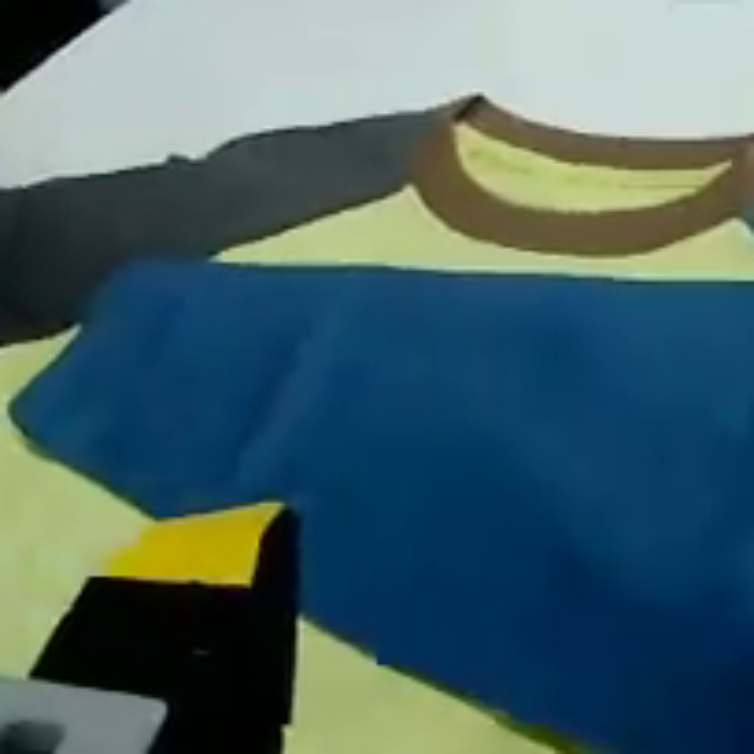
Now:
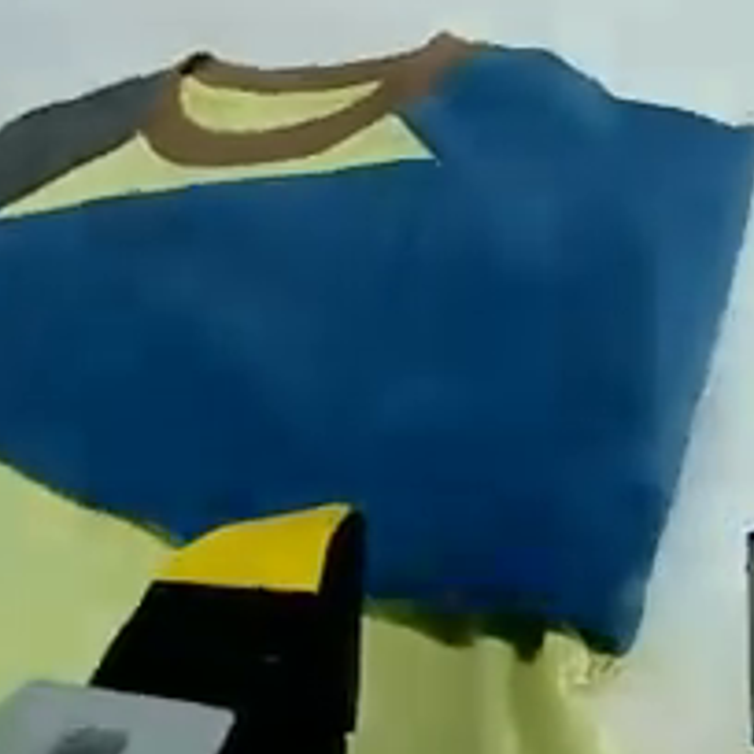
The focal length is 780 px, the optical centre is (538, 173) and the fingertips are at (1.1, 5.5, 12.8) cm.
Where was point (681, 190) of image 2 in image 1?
out of view
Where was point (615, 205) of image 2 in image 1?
out of view
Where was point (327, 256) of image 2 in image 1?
[681, 395]
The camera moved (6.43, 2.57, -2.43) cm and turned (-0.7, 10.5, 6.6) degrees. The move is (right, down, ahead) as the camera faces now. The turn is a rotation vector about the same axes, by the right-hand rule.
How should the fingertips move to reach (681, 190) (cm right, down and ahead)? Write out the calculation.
Match in image 1: out of view, so can't triangulate
Depth ~ 20.2 cm
Right of the camera = (x - centre x) * depth / focal length = (681 - 538) * 20.2 / 780 = 3.7 cm
Down from the camera = (y - centre y) * depth / focal length = (190 - 173) * 20.2 / 780 = 0.4 cm
Offset = (right, down, depth) - fingertips = (3.7, 0.4, 20.2) - (1.1, 5.5, 12.8) = (2.6, -5.1, 7.4) cm
Between the fingers? no
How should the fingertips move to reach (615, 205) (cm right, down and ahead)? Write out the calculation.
Match in image 1: out of view, so can't triangulate
Depth ~ 20.3 cm
Right of the camera = (x - centre x) * depth / focal length = (615 - 538) * 20.3 / 780 = 2.0 cm
Down from the camera = (y - centre y) * depth / focal length = (205 - 173) * 20.3 / 780 = 0.8 cm
Offset = (right, down, depth) - fingertips = (2.0, 0.8, 20.3) - (1.1, 5.5, 12.8) = (0.9, -4.7, 7.5) cm
Between the fingers? no
